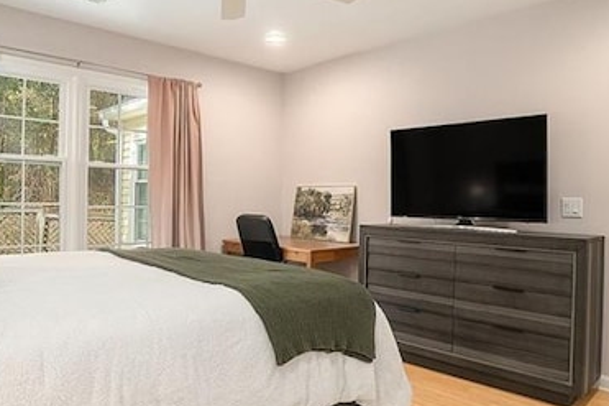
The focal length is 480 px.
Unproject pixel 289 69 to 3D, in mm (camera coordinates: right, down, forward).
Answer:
(-153, -1409, 5048)

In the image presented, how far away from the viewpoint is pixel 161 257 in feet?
8.02

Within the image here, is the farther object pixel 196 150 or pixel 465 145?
pixel 196 150

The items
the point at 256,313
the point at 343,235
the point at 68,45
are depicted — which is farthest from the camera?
the point at 343,235

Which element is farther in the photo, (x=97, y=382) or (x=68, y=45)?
(x=68, y=45)

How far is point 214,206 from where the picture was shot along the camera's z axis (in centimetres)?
466

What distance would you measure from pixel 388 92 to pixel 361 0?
1.06m

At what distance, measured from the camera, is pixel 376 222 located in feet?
14.1

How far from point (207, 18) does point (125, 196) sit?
168 centimetres

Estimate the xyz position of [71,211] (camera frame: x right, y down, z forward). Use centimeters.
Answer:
(-184, 6, 388)

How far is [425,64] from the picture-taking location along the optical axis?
154 inches

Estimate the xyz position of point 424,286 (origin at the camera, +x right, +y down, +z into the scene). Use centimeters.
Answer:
(84, 58, 338)

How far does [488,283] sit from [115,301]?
2.33 metres

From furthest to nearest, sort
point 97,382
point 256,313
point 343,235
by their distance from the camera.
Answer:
point 343,235 → point 256,313 → point 97,382

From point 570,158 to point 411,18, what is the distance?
152cm

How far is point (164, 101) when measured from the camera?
13.8 ft

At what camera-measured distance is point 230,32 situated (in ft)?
12.9

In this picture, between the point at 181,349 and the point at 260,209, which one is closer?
the point at 181,349

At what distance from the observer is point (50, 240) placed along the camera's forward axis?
380 cm

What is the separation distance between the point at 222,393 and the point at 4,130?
3.15 m

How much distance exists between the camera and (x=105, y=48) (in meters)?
3.97

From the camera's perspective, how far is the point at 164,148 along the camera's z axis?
13.7 feet

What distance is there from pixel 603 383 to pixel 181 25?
390cm
